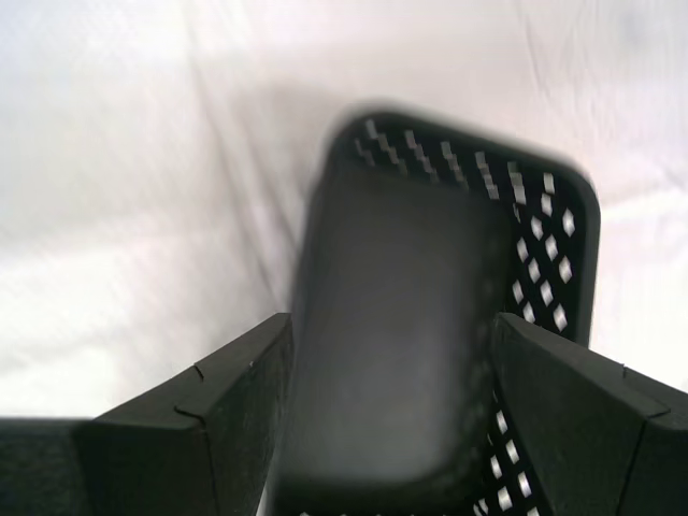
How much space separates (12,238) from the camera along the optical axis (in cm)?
17.8

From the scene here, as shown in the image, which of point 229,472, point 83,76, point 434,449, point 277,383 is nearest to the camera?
point 229,472

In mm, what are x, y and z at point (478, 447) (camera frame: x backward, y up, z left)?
(-237, -105, -71)

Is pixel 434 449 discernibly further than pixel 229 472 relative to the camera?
Yes

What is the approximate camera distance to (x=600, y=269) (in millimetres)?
266

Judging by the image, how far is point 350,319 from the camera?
0.222m

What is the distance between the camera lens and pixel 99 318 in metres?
0.185

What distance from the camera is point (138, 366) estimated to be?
7.42 inches

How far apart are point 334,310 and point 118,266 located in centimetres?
10.4

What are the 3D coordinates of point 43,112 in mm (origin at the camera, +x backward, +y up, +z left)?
(-183, 66, 136)

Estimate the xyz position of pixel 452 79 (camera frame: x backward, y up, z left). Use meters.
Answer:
(-0.241, 0.105, -0.057)

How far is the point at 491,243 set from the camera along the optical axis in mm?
246

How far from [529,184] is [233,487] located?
0.199 metres

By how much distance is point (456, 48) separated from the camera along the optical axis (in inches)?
9.56

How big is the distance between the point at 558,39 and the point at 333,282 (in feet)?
0.693

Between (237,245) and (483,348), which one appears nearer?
(237,245)

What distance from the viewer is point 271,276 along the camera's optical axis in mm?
208

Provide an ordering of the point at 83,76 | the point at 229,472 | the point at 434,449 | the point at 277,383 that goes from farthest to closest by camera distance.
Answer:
the point at 434,449
the point at 83,76
the point at 277,383
the point at 229,472

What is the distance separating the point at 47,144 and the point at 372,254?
15.8 centimetres

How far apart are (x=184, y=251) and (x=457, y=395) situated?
0.538ft

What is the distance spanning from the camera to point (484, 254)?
245 millimetres

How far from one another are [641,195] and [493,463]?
0.199 meters
